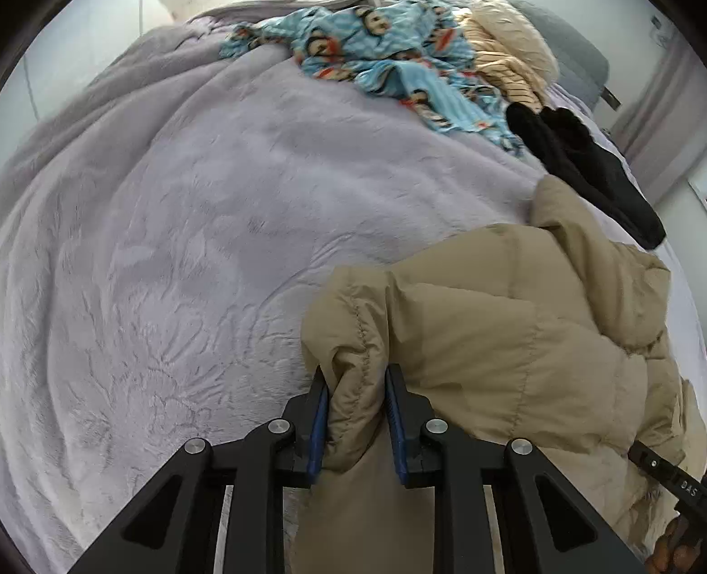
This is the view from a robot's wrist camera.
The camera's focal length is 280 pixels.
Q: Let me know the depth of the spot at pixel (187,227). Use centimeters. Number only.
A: 14.8
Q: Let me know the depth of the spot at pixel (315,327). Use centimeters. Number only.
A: 11.0
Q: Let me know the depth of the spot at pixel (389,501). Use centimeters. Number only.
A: 8.3
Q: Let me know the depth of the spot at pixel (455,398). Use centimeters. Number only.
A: 10.7
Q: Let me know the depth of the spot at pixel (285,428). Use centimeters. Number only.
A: 7.2
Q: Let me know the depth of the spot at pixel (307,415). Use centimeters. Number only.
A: 8.2
